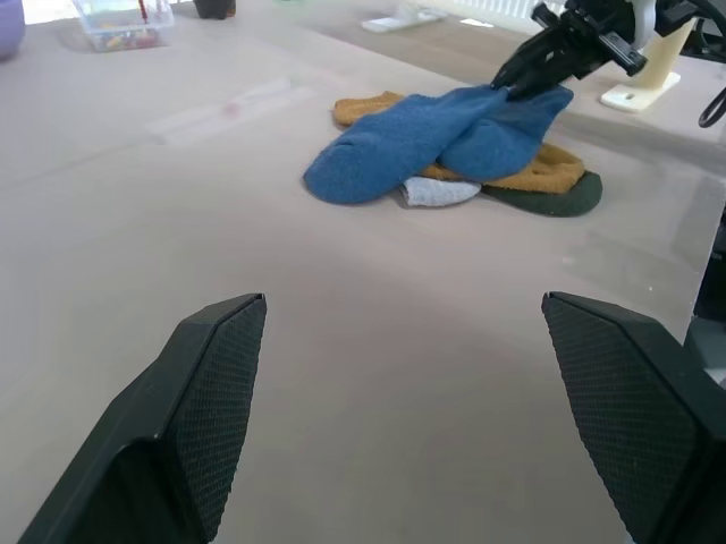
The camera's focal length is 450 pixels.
Input: Where along the depth axis is point column 237, row 366, counting from the camera? Answer in cm.
Output: 8.3
Input: Calculate the distance from point column 237, row 366 to point column 656, row 248. Answer in cm.
Output: 30.4
Input: Could you figure out which of point column 659, row 107 and point column 271, row 202 is farther away?
Output: point column 659, row 107
Input: am i right that point column 207, row 319 is further from camera than point column 685, row 248
Output: no
Input: Point column 656, row 248 and point column 525, row 88: which is further from the camera?
Output: point column 525, row 88
Input: Any idea how far point column 207, row 319 is from point column 659, row 107? Answer in cm.
Output: 56.1
Input: Next, the distance between point column 525, row 88 and point column 271, row 202. Answer in cm.
Output: 22.6
